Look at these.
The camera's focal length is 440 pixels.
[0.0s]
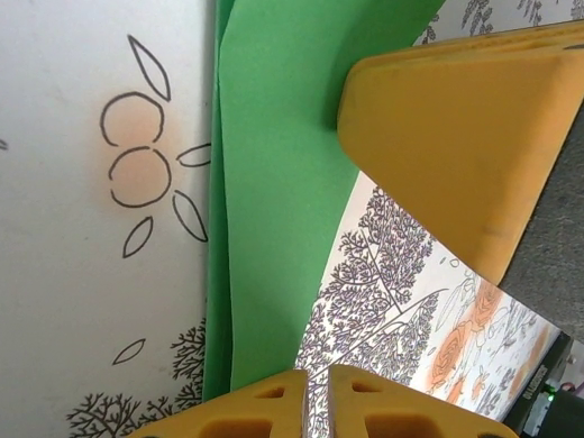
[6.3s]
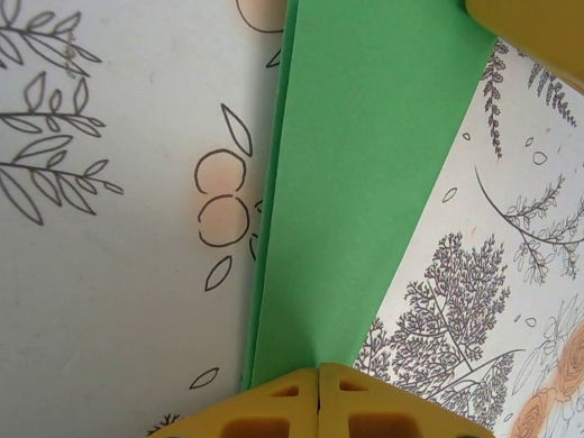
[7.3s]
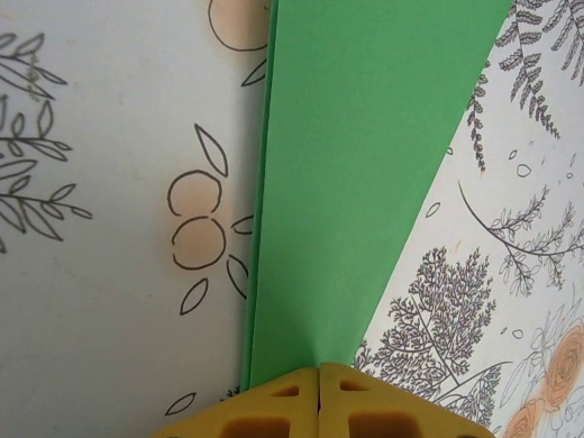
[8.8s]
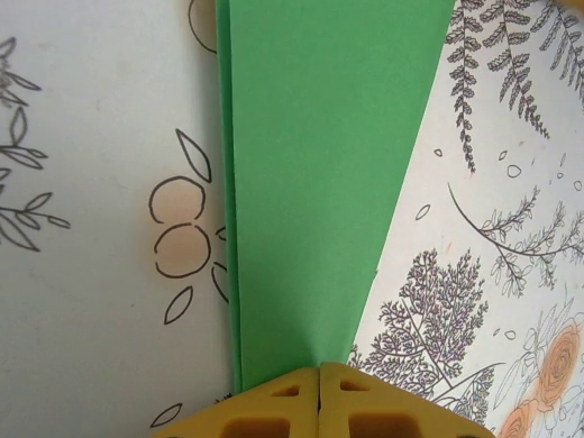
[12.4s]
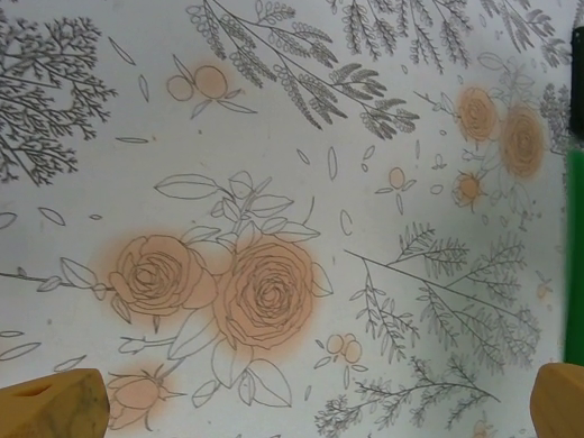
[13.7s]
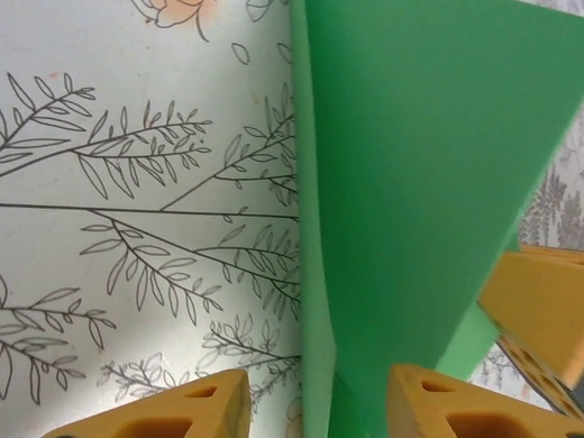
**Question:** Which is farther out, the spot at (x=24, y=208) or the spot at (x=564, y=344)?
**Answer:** spot at (x=564, y=344)

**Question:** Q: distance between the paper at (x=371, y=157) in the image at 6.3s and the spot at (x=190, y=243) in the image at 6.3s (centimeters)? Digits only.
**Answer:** 3.9

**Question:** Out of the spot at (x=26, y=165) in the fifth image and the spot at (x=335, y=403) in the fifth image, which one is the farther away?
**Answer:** spot at (x=335, y=403) in the fifth image

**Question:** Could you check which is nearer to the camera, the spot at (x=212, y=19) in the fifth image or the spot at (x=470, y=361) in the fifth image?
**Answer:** spot at (x=212, y=19) in the fifth image

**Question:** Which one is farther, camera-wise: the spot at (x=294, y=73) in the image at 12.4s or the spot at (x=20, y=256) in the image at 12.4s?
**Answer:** spot at (x=294, y=73) in the image at 12.4s

